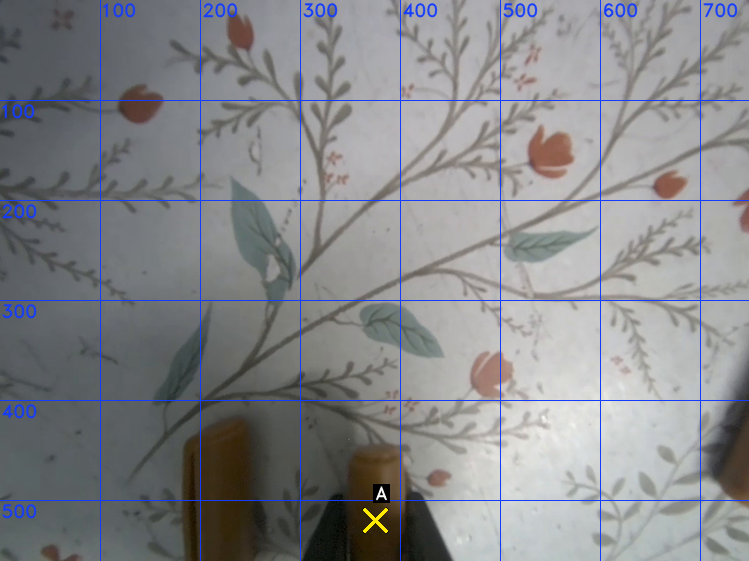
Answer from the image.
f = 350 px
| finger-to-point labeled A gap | 2.0 cm |
